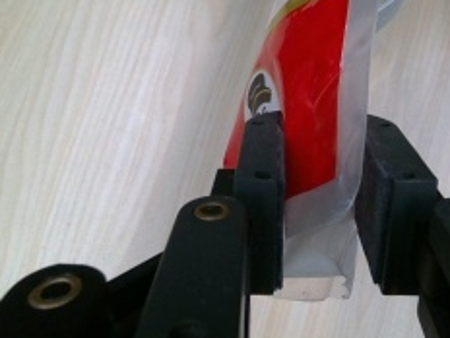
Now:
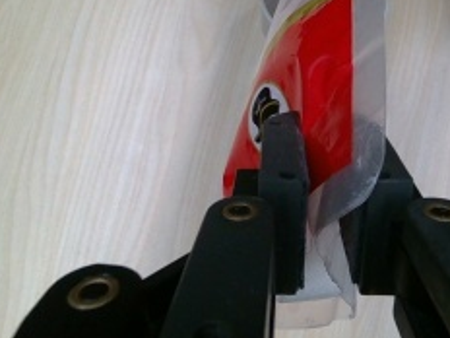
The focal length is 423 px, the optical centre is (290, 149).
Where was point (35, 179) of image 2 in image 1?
[29, 144]
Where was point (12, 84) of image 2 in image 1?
[12, 44]
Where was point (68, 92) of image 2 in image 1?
[71, 56]
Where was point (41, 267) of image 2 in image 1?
[29, 236]
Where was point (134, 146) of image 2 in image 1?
[137, 116]
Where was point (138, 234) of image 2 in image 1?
[135, 207]
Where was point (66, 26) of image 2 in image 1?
out of view
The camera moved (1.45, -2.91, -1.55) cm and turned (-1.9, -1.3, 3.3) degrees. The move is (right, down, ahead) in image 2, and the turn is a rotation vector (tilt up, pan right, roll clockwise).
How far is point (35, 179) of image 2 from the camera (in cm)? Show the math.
Match in image 1: (29, 144)
Lens distortion: small
With the camera's turn undone = (29, 144) rotated by (1.9, 1.3, -3.3) degrees = (42, 145)
Shift in y = 145 - 179 = -34 px
Pixels from centre = 145 - 149 = -4 px
Depth = (focal length * move down - pixels from centre * move ahead) / shift = (423 * (-2.91) - (-4) * (-1.55)) / (-34) = (-1230.93 - 6.2) / (-34) = -1237.13 / (-34) = 36.4 cm
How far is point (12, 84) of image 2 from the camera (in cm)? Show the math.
Match in image 1: (12, 44)
Lens distortion: small
With the camera's turn undone = (12, 44) rotated by (1.9, 1.3, -3.3) degrees = (17, 47)
Shift in y = 47 - 84 = -37 px
Pixels from centre = 47 - 149 = -102 px
Depth = (focal length * move down - pixels from centre * move ahead) / shift = (423 * (-2.91) - (-102) * (-1.55)) / (-37) = (-1230.93 - 158.1) / (-37) = -1389.03 / (-37) = 37.5 cm
